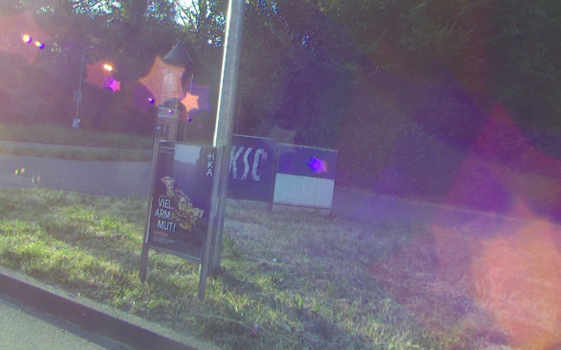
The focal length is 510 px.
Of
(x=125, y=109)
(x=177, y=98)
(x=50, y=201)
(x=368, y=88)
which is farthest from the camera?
(x=125, y=109)

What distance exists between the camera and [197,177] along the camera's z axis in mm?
4009

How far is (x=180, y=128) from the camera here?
73.6 feet

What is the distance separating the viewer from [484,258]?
23.3 ft

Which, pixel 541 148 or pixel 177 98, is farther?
pixel 177 98

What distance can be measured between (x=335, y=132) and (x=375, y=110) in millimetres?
1449

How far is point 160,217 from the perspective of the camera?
23.7ft

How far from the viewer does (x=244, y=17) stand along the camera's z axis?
4580 millimetres

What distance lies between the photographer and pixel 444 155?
1547cm

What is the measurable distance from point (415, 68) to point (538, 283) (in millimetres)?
10536

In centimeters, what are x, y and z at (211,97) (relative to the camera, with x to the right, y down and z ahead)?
(-896, -953, 6413)

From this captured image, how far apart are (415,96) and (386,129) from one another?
1.27m

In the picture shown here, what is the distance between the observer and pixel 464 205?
15619 mm

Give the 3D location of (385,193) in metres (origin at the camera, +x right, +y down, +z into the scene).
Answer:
(3.15, 0.52, 15.96)

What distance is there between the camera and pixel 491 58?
1501cm

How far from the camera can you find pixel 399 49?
1497 cm

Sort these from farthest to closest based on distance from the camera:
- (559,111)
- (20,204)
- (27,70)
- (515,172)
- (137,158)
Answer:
(27,70) → (137,158) → (515,172) → (559,111) → (20,204)

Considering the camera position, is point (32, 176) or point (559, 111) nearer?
point (32, 176)

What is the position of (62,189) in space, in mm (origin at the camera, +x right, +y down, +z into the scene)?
(-4208, 275, 9457)

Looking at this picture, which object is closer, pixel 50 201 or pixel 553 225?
pixel 50 201

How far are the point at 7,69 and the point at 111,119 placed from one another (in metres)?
14.3

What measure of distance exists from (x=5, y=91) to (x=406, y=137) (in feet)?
123

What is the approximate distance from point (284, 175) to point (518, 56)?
7.72 meters
